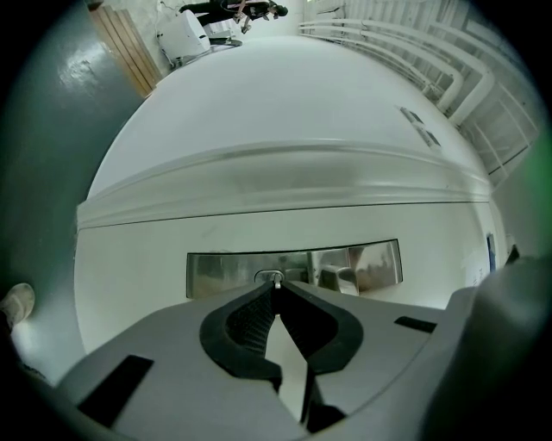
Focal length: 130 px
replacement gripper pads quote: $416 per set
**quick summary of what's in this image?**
A fisheye view over a dark-tipped gripper facing a big white object with a shiny metal panel, with a greenish floor and white pipes around it.

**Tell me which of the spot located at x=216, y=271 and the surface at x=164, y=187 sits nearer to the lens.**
spot located at x=216, y=271

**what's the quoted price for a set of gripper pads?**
The quote is $416 per set.

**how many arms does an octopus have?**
eight arms

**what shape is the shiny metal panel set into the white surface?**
long, thin rectangle

